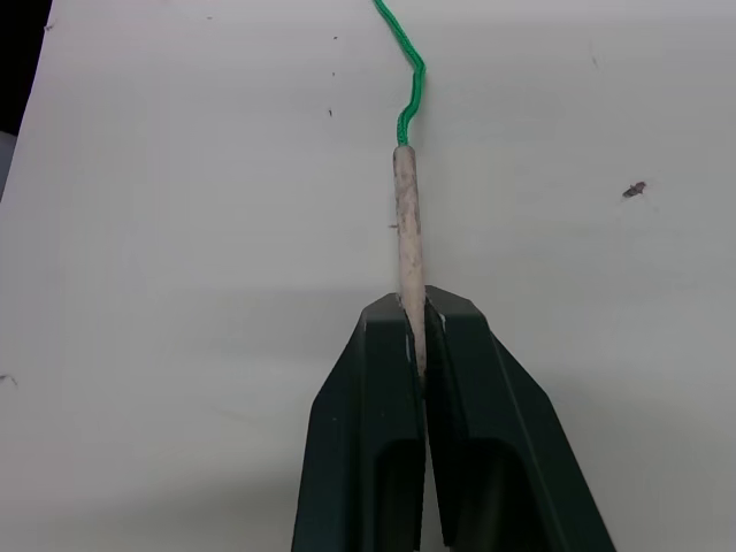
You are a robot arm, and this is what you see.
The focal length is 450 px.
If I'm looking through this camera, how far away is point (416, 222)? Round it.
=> Depth: 10 cm.
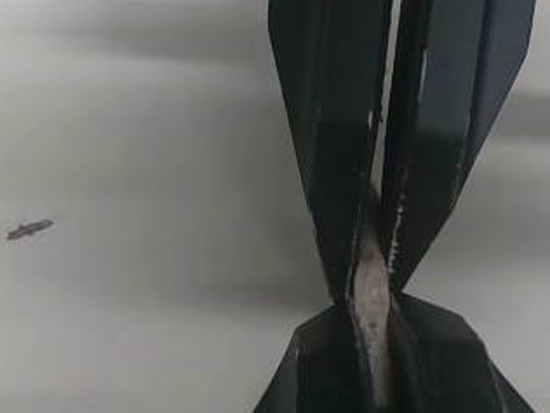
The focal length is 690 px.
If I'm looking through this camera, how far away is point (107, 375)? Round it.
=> Depth: 10 cm.
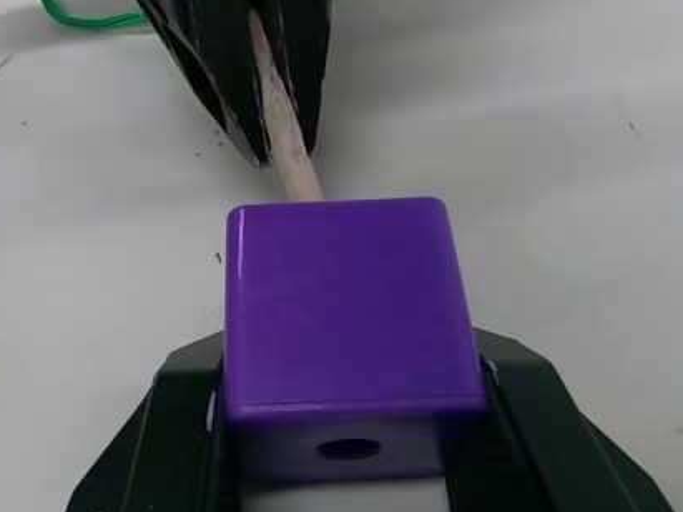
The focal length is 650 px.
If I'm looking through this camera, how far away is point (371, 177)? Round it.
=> Depth: 12 cm.
